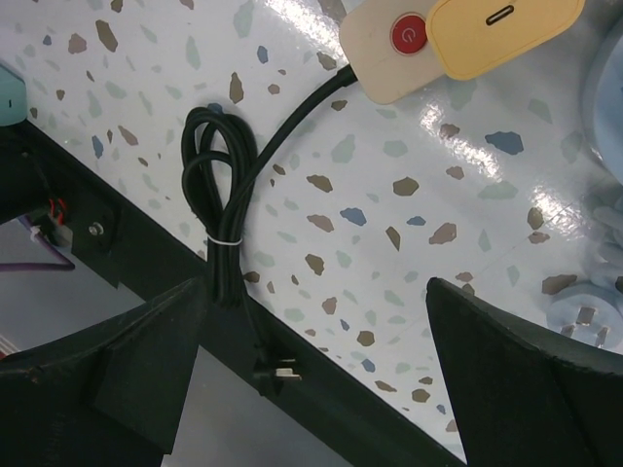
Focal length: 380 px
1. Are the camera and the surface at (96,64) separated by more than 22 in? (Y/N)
N
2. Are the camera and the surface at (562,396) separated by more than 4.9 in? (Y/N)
N
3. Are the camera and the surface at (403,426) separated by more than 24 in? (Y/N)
N
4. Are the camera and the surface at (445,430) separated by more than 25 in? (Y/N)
N
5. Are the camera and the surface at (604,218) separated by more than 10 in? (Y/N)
N
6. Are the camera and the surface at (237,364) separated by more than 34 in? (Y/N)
N
